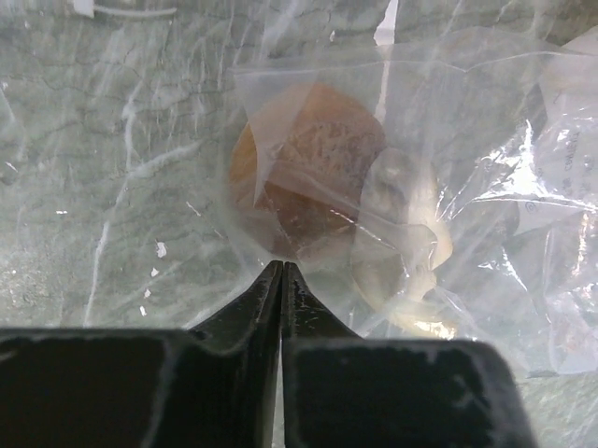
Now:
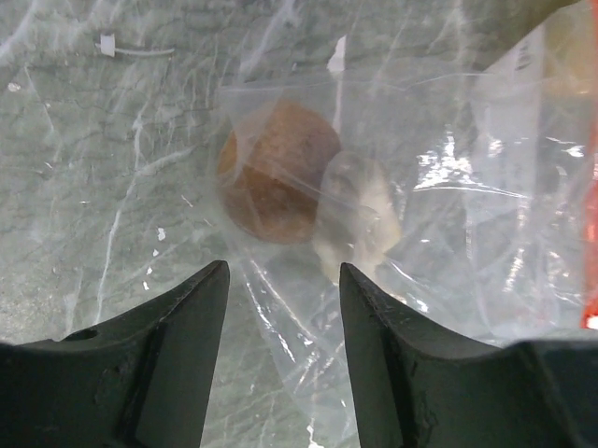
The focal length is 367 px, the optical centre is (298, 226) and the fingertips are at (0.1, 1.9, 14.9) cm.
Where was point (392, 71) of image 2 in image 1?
[452, 45]
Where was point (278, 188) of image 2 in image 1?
[310, 206]
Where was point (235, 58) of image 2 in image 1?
[258, 23]
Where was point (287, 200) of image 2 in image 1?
[320, 219]
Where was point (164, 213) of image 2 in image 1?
[165, 224]
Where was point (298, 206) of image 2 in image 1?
[333, 224]
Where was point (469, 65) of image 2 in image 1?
[544, 37]
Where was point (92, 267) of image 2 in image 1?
[75, 291]
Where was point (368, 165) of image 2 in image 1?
[418, 167]
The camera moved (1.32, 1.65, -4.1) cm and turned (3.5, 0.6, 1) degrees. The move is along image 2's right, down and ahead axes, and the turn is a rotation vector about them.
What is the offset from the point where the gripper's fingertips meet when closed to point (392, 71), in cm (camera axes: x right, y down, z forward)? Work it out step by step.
Match in image 1: (452, 45)
Lens distortion: small
Corrected for the turn = (452, 45) rotated by (-3.5, -0.6, -1) degrees = (440, 70)
Disparity in x = 440 − 392 = 48 px
Pixels from centre = 440 − 298 = 142 px
Depth = (focal length × move right − pixels from centre × move ahead) ÷ disparity = (367 × 1.32 − 142 × (-4.1)) ÷ 48 = (484.44 − (-582.2)) ÷ 48 = 1066.64 ÷ 48 = 22.2 cm
Right of the camera = (x − centre x) × depth ÷ focal length = (392 − 298) × 22.2 ÷ 367 = 5.7 cm
Down from the camera = (y − centre y) × depth ÷ focal length = (71 − 226) × 22.2 ÷ 367 = -9.4 cm
Offset = (right, down, depth) − fingertips = (5.7, -9.4, 22.2) − (0.1, 1.9, 14.9) = (5.6, -11.3, 7.3) cm
Is that point where the fingertips would close? no
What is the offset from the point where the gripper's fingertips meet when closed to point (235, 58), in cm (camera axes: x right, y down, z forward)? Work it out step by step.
Match in image 1: (258, 23)
Lens distortion: small
Corrected for the turn = (258, 23) rotated by (-3.5, -0.6, -1) degrees = (252, 52)
Disparity in x = 252 − 235 = 17 px
Pixels from centre = 252 − 298 = -46 px
Depth = (focal length × move right − pixels from centre × move ahead) ÷ disparity = (367 × 1.32 − (-46) × (-4.1)) ÷ 17 = (484.44 − 188.6) ÷ 17 = 295.84 ÷ 17 = 17.4 cm
Right of the camera = (x − centre x) × depth ÷ focal length = (235 − 298) × 17.4 ÷ 367 = -3.0 cm
Down from the camera = (y − centre y) × depth ÷ focal length = (58 − 226) × 17.4 ÷ 367 = -8.0 cm
Offset = (right, down, depth) − fingertips = (-3.0, -8.0, 17.4) − (0.1, 1.9, 14.9) = (-3.1, -9.9, 2.5) cm
Is that point where the fingertips would close? no
